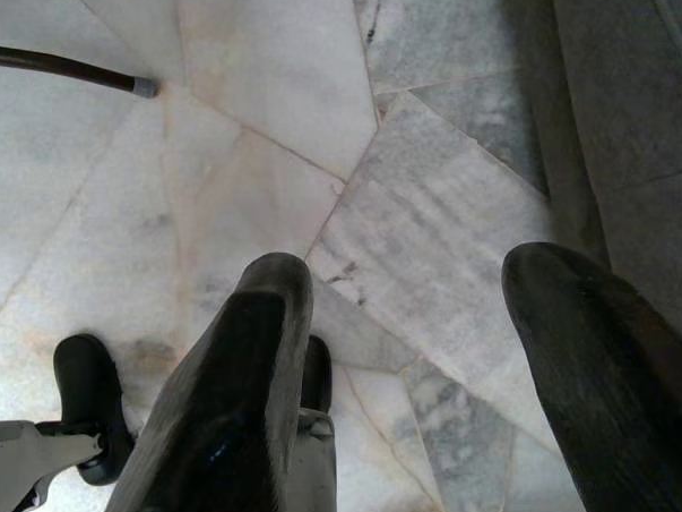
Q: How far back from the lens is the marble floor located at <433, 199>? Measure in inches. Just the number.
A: 25.5
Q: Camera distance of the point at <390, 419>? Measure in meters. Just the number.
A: 0.638
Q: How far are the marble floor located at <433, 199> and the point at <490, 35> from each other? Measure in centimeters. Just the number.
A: 25.7
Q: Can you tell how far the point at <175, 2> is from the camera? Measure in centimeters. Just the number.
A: 64.7
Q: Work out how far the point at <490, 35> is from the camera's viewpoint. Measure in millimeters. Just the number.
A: 659
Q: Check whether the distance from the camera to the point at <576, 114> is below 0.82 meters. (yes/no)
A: Yes
